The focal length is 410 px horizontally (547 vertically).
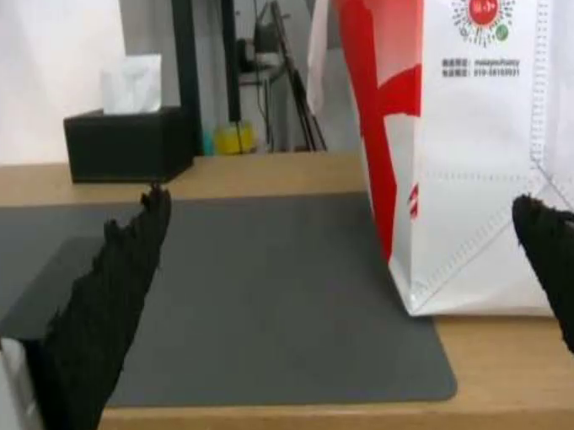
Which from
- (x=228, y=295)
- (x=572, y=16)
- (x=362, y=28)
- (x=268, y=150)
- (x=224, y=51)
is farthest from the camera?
(x=268, y=150)

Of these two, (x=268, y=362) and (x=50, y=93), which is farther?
(x=50, y=93)

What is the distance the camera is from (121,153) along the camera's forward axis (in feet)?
2.546

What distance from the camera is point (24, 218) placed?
0.659 meters

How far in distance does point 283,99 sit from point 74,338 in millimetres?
2816

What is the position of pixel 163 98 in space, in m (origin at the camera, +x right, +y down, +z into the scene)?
(-0.327, -0.233, 1.104)

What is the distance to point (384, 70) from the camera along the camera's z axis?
350mm

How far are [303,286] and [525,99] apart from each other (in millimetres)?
245

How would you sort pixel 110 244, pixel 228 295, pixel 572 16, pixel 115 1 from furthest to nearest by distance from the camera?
pixel 115 1 → pixel 228 295 → pixel 572 16 → pixel 110 244

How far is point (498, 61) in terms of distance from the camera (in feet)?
1.021

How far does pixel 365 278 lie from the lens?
0.440 meters

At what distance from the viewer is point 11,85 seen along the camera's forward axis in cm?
95.3

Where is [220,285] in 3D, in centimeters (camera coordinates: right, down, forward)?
(-7.2, 5.7, 45.2)

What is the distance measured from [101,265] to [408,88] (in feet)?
0.964

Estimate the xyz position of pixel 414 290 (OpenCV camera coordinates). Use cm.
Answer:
(11.2, 5.0, 35.8)

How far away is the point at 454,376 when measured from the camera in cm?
31.9

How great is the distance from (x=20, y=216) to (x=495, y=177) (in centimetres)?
68.5

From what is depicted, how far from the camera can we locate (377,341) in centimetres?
35.6

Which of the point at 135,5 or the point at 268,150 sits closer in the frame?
the point at 135,5

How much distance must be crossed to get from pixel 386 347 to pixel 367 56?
0.194m

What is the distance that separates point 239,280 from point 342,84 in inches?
105.09

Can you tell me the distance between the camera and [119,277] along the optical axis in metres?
0.097

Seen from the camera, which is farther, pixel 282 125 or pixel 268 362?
pixel 282 125
